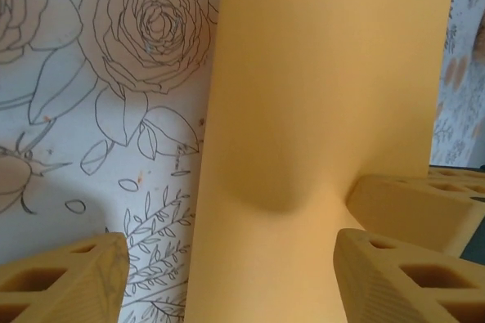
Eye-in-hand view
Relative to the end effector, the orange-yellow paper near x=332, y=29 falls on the right.
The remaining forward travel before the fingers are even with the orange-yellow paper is 41 mm.
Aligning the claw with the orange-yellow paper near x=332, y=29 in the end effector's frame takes 33 mm to the right and 55 mm up.
